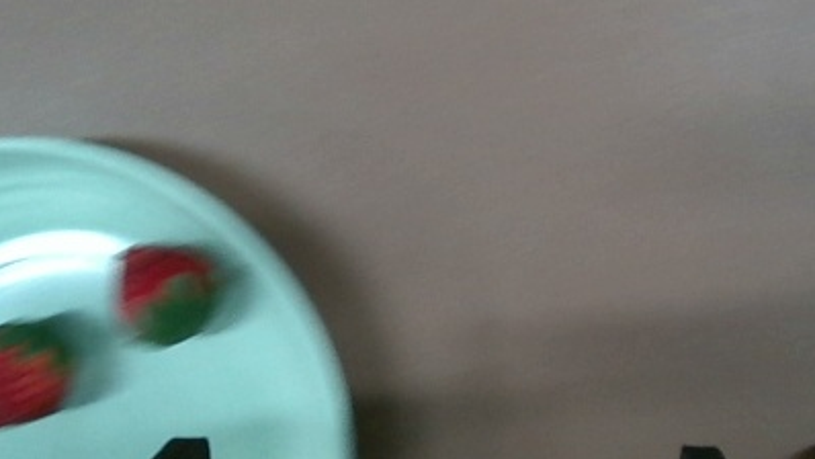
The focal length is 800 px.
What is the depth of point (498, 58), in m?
0.256
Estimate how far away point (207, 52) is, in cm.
25.8
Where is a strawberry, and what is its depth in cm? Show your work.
Pixel: (23, 365)
Edges: (2, 324), (25, 420)
Apparent size = √((25 − 2)² + (420 − 324)²) = 99 px
True size ≈ 3.0 cm
Depth = focal length × true size / apparent size = 800 × 3.0 / 99 = 24.2 cm
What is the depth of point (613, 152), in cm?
25.8
